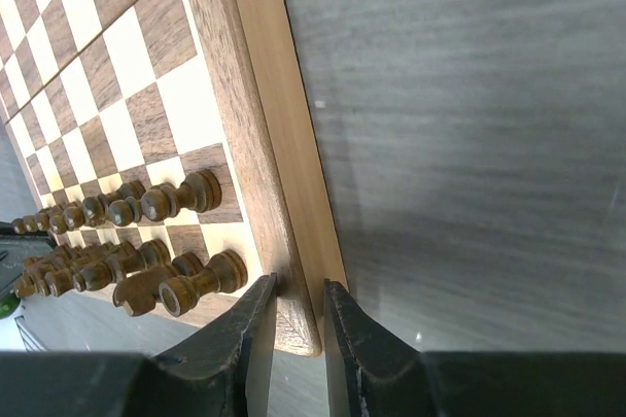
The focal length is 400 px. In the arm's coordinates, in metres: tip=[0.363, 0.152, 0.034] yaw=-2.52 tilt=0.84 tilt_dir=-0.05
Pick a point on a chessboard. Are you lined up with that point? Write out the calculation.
Chessboard: at (120, 88)
Going straight down, the gripper lands at: (298, 288)
Error right in the image ≈ -0.100 m
Error up in the image ≈ 0.068 m
Image right, in the arm's axes = (cos(yaw), sin(yaw)) = (cos(-2.52), sin(-2.52)) = (-0.813, -0.582)
Image up, in the arm's axes = (-sin(yaw), cos(yaw)) = (0.582, -0.813)
Move = error right · image right + error up · image up = -0.100 · (-0.813, -0.582) + 0.068 · (0.582, -0.813) = (0.121, 0.003) m
New position = tip + move = (0.363, 0.152) + (0.121, 0.003) = (0.484, 0.155) m
Distance to move = √(0.121² + 0.003²) = 0.121 m
Lined up (within 0.02 m)? 0.121 ≥ 0.02, so no
